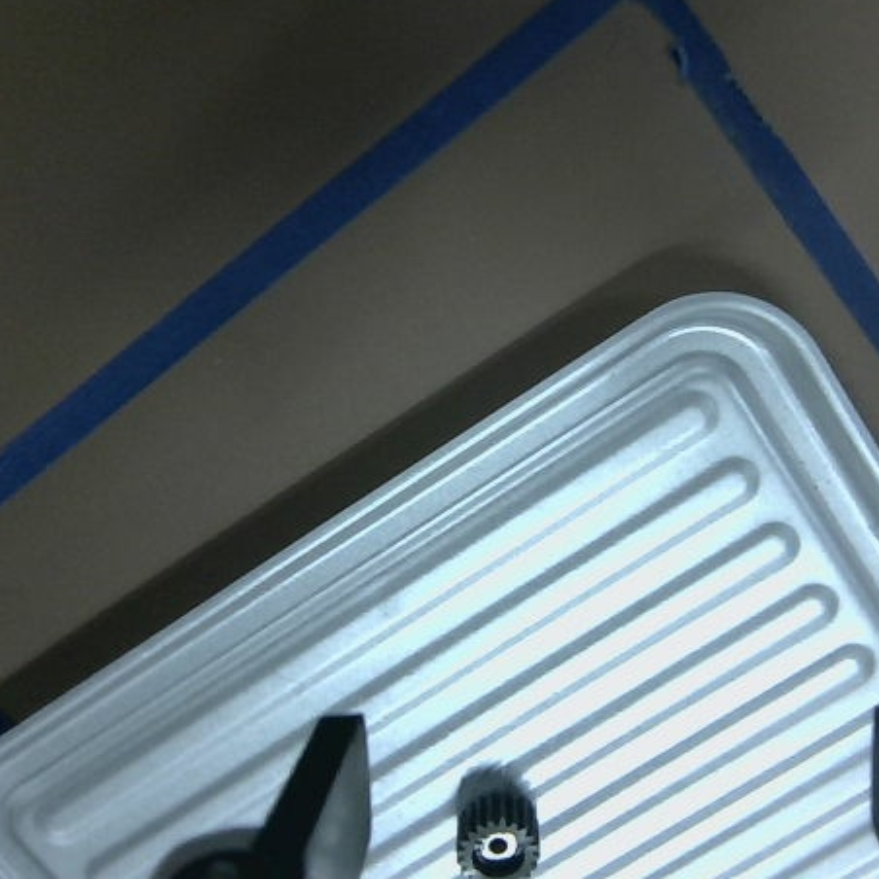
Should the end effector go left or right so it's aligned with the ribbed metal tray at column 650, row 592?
Right.
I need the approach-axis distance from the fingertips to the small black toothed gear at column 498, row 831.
Approx. 0.063 meters.
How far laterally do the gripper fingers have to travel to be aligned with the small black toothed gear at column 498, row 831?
Left: 0.025 meters.
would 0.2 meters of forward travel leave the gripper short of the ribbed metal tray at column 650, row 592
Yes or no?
No.
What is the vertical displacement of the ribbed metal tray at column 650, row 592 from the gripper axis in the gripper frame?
Up: 0.007 meters.
